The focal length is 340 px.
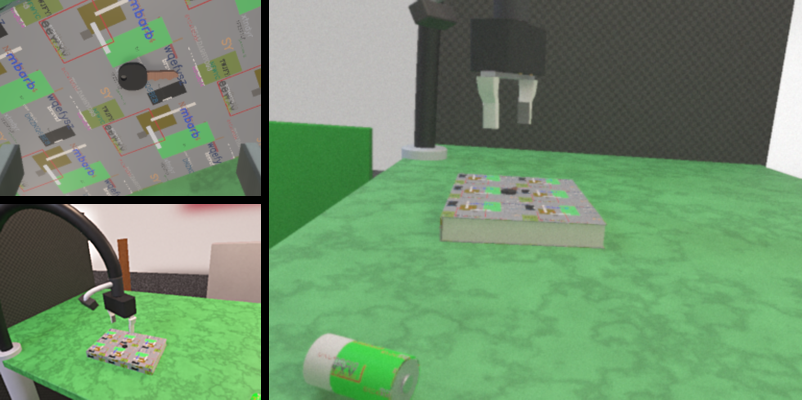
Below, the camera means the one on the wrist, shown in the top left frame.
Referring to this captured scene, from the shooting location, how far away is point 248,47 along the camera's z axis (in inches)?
8.19

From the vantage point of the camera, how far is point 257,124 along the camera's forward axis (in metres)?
0.240

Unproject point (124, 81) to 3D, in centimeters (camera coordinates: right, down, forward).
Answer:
(-0.4, -1.1, 21.6)

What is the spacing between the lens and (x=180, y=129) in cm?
24.1

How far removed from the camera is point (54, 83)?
0.221 meters

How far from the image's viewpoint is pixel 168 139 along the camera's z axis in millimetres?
246

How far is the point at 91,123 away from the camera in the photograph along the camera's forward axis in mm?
238

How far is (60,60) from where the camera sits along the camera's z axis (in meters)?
0.212

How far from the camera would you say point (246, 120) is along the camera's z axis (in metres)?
0.238

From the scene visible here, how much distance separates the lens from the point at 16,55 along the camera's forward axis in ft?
0.690
